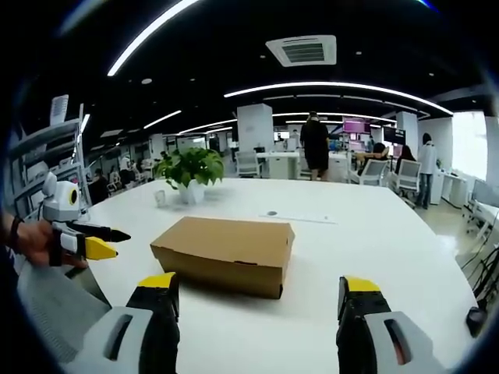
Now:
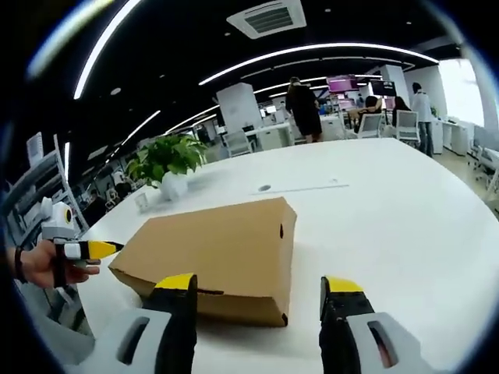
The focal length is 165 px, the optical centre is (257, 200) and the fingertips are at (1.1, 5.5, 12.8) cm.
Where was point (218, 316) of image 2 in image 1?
[229, 284]
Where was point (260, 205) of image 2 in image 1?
[270, 225]
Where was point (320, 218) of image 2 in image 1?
[312, 242]
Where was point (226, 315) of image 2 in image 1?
[238, 282]
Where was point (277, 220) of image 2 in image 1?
[285, 235]
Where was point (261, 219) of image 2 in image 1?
[272, 234]
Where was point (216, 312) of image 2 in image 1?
[230, 279]
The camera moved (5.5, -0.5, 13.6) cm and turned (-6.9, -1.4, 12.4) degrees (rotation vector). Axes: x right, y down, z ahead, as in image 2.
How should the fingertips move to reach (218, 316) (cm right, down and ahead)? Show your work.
Match in image 1: (229, 284)
Lens distortion: too large to triangulate
Depth by eye ≈ 15.7 cm
Right of the camera ≈ -4.6 cm
Down from the camera ≈ 13.9 cm
Offset = (right, down, depth) - fingertips = (-4.6, 13.9, 15.7) - (1.1, 5.5, 12.8) = (-5.7, 8.4, 2.9) cm
Between the fingers? no
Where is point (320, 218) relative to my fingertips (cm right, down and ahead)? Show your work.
Match in image 1: (312, 242)
Lens distortion: small
Without the rotation = (312, 242) rotated by (6.9, 1.4, -12.4) degrees = (321, 209)
Parallax in y = 209 - 218 = -9 px, too small to triangulate
Depth by eye ≈ 31.0 cm
Right of the camera ≈ 12.7 cm
Down from the camera ≈ 3.7 cm
Offset = (right, down, depth) - fingertips = (12.7, 3.7, 31.0) - (1.1, 5.5, 12.8) = (11.6, -1.8, 18.2) cm
Between the fingers? no
